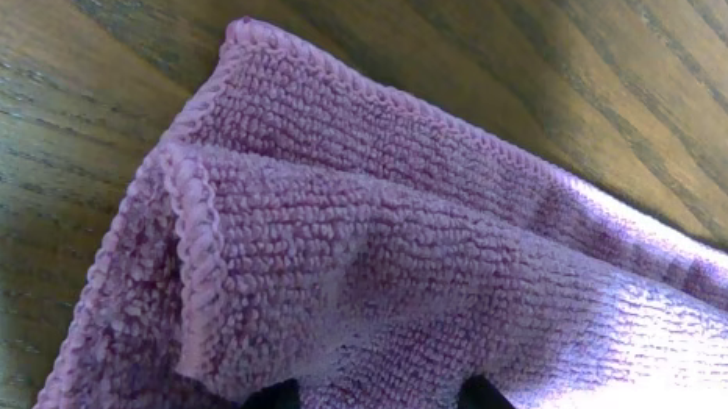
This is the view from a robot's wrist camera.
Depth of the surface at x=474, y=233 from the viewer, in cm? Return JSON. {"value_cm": 9.4}
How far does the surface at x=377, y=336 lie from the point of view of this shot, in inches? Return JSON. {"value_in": 3.6}
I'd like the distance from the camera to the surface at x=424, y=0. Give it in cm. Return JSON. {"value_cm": 9.3}
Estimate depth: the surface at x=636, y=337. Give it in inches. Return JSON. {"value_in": 4.9}
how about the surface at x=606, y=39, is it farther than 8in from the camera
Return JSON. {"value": false}
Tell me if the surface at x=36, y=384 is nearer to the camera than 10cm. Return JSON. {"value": true}
